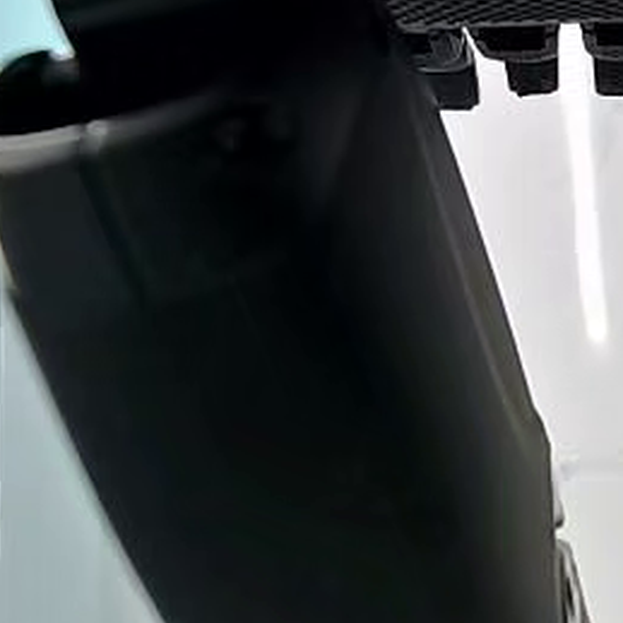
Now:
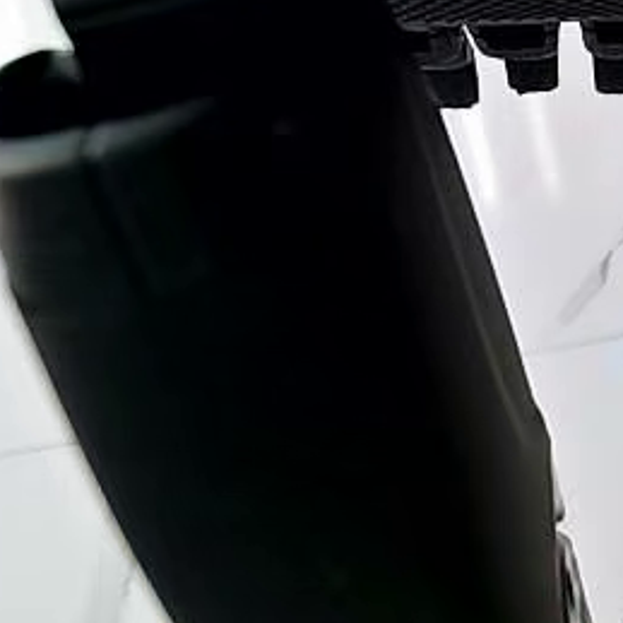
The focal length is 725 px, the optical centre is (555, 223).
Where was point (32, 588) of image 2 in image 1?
hidden
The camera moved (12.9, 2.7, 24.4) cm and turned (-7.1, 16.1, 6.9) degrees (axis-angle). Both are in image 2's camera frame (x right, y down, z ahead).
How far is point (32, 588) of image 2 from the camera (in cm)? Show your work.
Match in image 1: hidden, so can't triangulate
Depth by eye ~ 57.8 cm
